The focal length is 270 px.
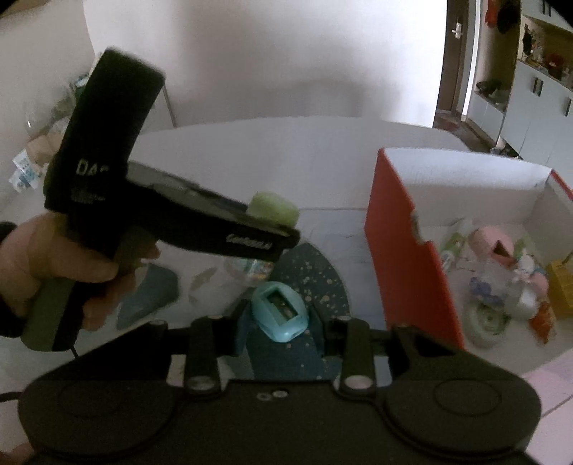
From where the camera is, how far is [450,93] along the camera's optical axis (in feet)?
6.696

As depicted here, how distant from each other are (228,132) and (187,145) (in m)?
0.086

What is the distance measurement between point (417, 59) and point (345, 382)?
1238 mm

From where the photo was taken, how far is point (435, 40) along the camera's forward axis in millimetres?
717

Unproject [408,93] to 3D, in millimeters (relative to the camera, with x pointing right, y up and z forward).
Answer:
(562, 667, 939)

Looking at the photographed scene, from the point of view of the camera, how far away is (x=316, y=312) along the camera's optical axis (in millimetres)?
117

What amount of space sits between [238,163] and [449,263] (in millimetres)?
330

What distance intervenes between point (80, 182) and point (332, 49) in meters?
1.095

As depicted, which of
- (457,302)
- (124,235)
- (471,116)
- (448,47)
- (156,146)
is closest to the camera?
(124,235)

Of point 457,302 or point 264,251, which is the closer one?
point 264,251

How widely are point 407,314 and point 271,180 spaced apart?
263 mm

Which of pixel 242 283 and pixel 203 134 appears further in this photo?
pixel 203 134

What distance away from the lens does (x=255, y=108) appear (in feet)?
3.488

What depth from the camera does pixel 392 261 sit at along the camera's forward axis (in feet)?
0.666

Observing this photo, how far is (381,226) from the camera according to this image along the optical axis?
0.229 meters

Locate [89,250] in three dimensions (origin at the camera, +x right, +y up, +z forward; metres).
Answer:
(-0.095, -0.003, 0.107)

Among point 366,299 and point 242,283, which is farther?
point 242,283

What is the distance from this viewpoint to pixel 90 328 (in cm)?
12.9

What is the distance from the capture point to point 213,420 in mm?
44

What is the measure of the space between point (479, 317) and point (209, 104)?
121.3cm

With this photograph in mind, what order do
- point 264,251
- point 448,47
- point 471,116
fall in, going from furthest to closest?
point 471,116 > point 448,47 > point 264,251

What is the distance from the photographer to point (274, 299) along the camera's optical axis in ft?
0.435

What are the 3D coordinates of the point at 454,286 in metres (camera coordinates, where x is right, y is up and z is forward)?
(0.176, -0.043, 0.225)
